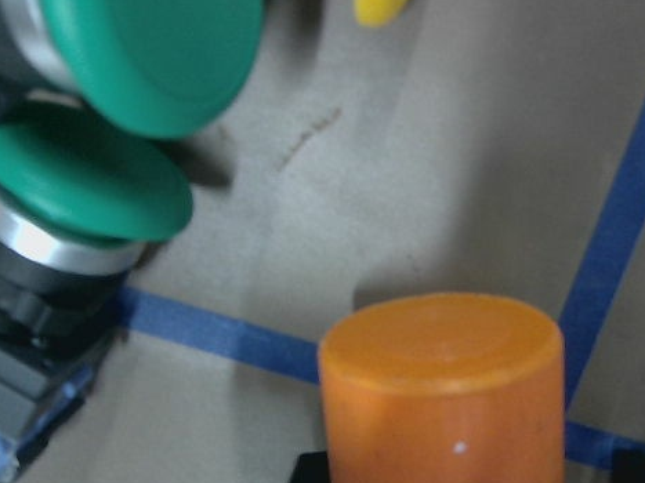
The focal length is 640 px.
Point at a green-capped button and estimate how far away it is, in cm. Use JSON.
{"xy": [152, 0], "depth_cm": 8.1}
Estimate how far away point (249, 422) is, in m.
0.152
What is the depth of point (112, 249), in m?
0.120
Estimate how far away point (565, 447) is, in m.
0.154
